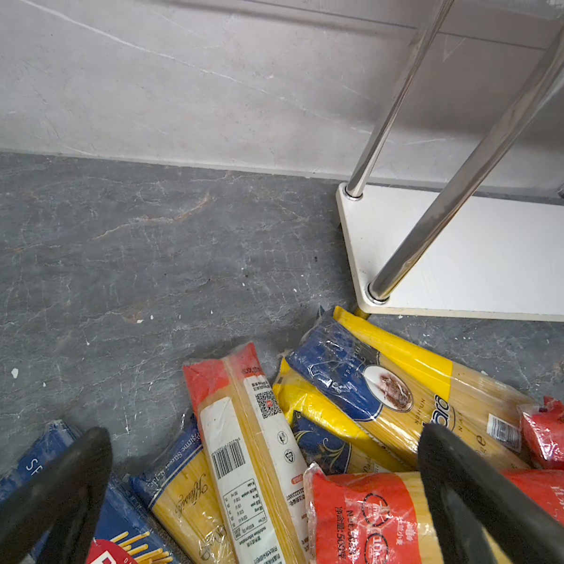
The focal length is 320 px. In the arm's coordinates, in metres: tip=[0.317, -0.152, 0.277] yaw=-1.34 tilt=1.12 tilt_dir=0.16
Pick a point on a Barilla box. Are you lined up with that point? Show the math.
Barilla box: at (130, 537)
Where the gripper would land if lowered straight down: (226, 496)
Offset right in the image ~ -0.073 m
Offset up in the image ~ -0.024 m
Image right, in the arm's axes = (cos(yaw), sin(yaw)) = (cos(-1.34), sin(-1.34)) = (0.229, -0.973)
Image up, in the arm's axes = (-sin(yaw), cos(yaw)) = (0.973, 0.229)
Move = offset right * image right + offset up * image up = -0.073 * (0.229, -0.973) + (-0.024) * (0.973, 0.229) = (-0.040, 0.066) m
Goal = tip + move = (0.317, -0.152) + (-0.040, 0.066) = (0.277, -0.086) m
Distance to move = sqrt((-0.040)**2 + 0.066**2) = 0.077 m
Lined up (within 0.02 m)? 0.077 >= 0.02, so no
